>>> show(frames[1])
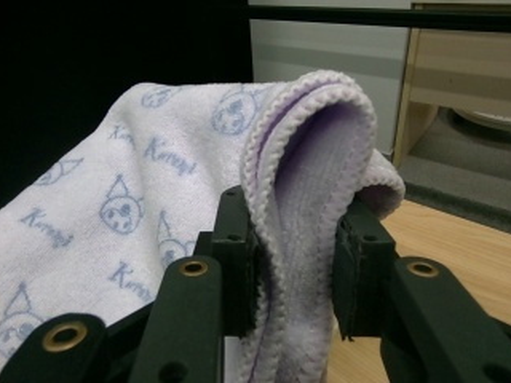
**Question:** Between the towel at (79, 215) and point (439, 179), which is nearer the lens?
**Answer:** The nearer one is the towel at (79, 215).

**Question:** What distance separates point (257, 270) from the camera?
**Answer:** I'd say 9.0 centimeters.

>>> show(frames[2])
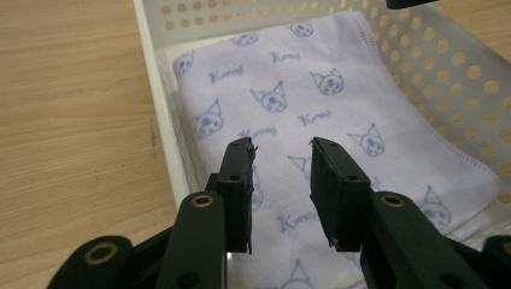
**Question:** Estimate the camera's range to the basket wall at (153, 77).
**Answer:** About 13.5 centimeters.

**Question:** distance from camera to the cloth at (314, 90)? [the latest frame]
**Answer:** The cloth at (314, 90) sits about 20.6 centimeters away.

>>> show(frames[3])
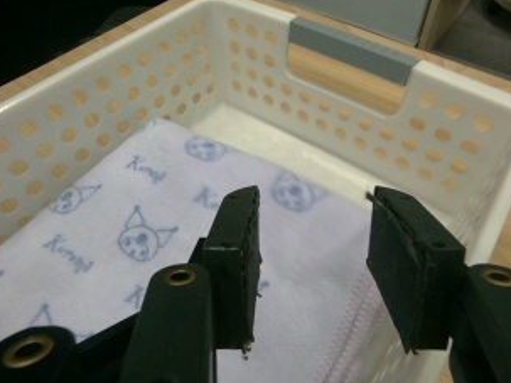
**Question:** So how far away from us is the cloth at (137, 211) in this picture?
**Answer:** Roughly 19.2 centimeters from the viewpoint.

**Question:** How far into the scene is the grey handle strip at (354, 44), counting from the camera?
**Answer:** Somewhere near 19.7 centimeters.

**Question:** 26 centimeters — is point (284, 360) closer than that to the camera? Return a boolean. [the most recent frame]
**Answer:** True

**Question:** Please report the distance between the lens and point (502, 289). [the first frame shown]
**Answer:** Depth: 36.8 centimeters.

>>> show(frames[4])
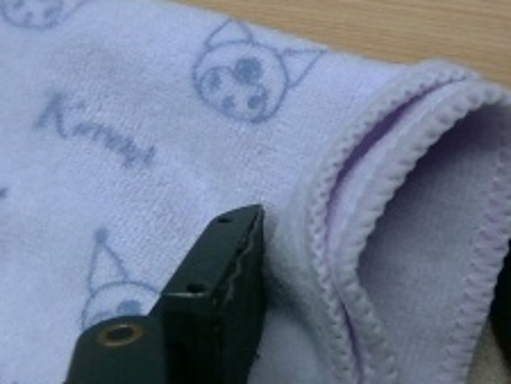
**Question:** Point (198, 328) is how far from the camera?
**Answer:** About 6.6 centimeters.

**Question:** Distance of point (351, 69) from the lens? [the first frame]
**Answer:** 138.3 centimeters or so.

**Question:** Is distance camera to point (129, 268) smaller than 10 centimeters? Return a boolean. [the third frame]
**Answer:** False

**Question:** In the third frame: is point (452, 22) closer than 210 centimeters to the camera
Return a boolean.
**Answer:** True

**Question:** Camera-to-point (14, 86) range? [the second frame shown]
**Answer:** Around 23.4 centimeters.

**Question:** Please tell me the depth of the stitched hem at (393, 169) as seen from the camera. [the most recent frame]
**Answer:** Looks like 6.7 centimeters.

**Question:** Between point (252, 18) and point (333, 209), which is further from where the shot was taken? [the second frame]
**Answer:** Point (252, 18) sits farther back.

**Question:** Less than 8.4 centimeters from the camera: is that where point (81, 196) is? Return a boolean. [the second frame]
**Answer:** False

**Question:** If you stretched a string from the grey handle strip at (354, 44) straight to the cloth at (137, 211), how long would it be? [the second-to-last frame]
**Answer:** I get 14.6 centimeters.

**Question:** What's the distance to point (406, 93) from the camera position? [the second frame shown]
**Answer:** Point (406, 93) sits about 23.2 centimeters away.

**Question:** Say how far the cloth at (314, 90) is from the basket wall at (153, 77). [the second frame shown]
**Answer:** About 12.2 centimeters apart.

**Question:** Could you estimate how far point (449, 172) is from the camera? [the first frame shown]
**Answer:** It's about 145.2 centimeters away.

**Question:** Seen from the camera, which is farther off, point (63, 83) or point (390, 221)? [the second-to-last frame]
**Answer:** Point (63, 83), it's more distant.

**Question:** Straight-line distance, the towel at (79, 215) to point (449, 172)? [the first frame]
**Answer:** roughly 157.8 centimeters

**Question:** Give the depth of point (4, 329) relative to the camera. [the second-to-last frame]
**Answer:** 16.5 centimeters from the camera.

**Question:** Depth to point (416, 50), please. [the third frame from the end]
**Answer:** About 21.3 centimeters.

